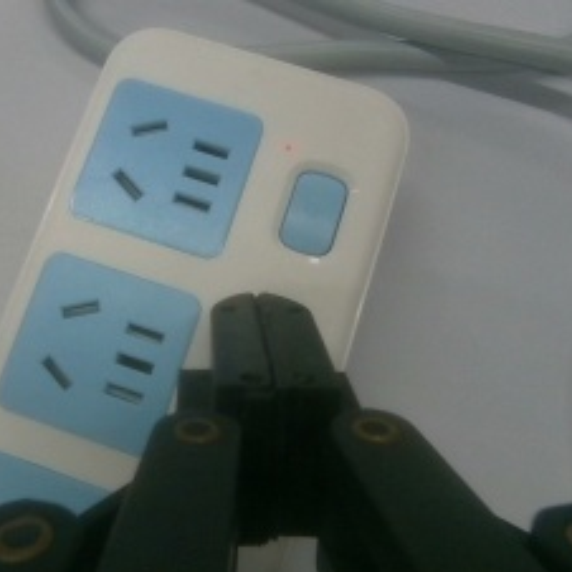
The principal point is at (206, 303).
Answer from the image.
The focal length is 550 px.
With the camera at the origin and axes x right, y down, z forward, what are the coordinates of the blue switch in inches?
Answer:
(0.9, -0.7, 4.5)
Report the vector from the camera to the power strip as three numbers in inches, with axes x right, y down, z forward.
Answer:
(-0.4, 0.0, 4.4)
